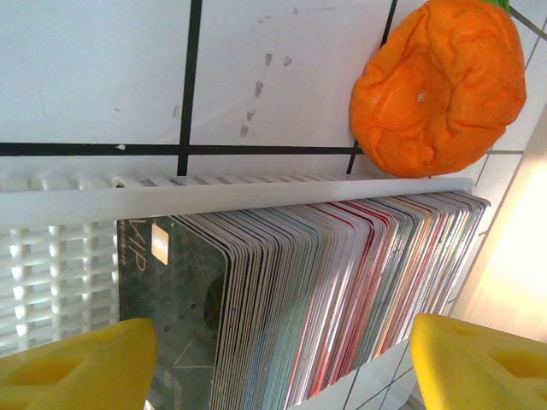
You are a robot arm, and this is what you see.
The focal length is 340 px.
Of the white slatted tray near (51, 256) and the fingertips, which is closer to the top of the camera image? The white slatted tray near (51, 256)
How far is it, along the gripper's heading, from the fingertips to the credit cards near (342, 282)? 28 millimeters
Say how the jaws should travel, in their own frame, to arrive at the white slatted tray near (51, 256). Left 75 millimeters, up 9 millimeters, forward 23 millimeters
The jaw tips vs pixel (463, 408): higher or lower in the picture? Higher
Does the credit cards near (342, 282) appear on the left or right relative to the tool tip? Right
